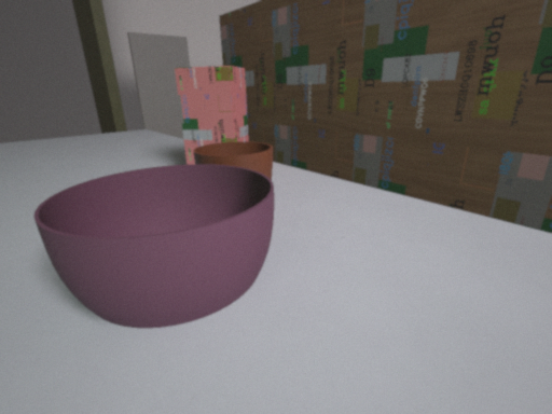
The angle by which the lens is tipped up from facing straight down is 69 deg.
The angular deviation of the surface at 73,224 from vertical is 6 deg.
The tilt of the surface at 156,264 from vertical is 2 deg.
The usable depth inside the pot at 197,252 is 0.06 m.
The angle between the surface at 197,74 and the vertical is 0 deg.
